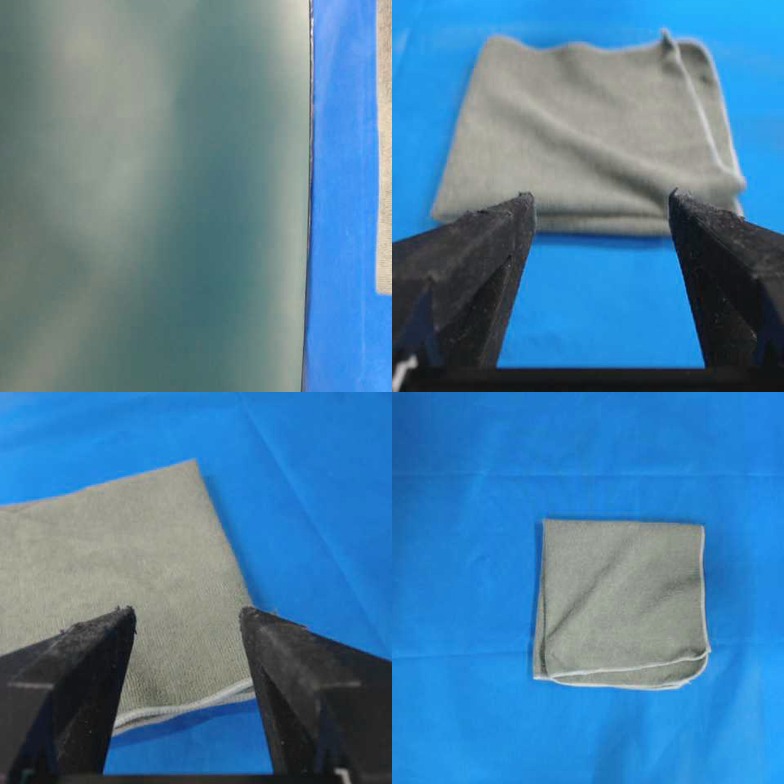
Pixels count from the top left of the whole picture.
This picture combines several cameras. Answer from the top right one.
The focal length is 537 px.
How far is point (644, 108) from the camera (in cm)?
50.2
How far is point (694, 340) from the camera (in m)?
0.360
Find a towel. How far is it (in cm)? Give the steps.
Location: (584, 131)
Edge pixels: (454, 133), (730, 133)
Apparent size = 730 - 454 = 276 px
Actual size ≈ 24.3 cm
Depth = focal length × actual size / apparent size = 537 × 24.3 / 276 = 47.3 cm
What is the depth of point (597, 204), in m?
0.414
